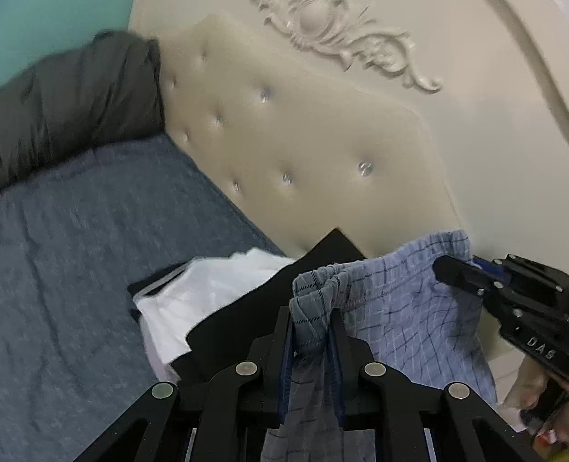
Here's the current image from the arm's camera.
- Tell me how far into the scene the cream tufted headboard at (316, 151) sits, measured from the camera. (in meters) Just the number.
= 0.375
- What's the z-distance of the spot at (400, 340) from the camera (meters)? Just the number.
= 0.155
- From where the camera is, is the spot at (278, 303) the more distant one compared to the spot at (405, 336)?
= yes
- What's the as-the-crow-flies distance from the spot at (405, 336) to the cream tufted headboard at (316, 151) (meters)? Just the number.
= 0.285
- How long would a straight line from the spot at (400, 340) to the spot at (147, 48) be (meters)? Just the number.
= 0.711
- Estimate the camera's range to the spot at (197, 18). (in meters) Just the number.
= 0.422
